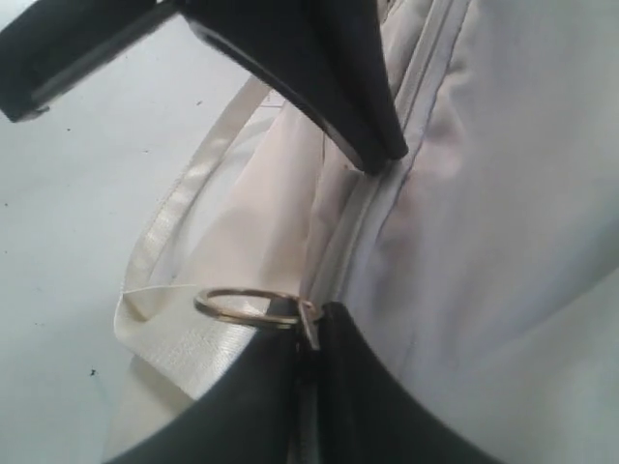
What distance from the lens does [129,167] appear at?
14.01 inches

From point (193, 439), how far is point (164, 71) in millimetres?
390

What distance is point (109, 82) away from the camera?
0.393 metres

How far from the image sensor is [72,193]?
341 millimetres

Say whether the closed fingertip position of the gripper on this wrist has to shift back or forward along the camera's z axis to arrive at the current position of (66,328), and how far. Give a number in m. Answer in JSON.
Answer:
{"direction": "forward", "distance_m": 0.176}

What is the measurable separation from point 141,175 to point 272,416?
1.025ft

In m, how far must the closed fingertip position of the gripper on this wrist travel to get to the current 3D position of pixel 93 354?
0.220

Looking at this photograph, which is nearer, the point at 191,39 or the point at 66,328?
the point at 66,328

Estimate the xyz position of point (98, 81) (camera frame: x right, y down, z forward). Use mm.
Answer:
(-172, -109, 393)

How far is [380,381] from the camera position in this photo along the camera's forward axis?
8.2 cm

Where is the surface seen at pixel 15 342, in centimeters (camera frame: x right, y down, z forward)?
(-17.6, 7.7, 28.9)

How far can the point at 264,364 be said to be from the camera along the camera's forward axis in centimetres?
8.5

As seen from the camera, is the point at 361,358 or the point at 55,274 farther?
the point at 55,274

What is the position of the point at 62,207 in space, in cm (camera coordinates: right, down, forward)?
(-17.2, -0.5, 33.5)

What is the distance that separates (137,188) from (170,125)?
6.2 cm

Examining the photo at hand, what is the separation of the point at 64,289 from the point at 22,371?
0.172 feet

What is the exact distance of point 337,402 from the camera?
7.6 cm

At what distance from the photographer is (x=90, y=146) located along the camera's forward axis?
362mm

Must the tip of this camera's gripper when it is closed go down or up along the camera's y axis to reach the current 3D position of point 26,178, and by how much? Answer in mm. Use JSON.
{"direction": "up", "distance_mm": 58}

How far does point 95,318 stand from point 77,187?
0.100 metres

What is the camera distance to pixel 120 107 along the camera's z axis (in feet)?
1.255

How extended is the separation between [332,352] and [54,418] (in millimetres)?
249

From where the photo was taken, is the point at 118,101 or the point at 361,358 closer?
the point at 361,358

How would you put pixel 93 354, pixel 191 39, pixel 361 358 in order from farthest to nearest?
pixel 191 39
pixel 93 354
pixel 361 358

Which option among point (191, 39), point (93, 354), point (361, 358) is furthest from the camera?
point (191, 39)

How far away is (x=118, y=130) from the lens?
371 millimetres

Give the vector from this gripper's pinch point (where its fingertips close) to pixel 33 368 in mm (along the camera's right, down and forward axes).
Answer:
(-161, 59, 163)
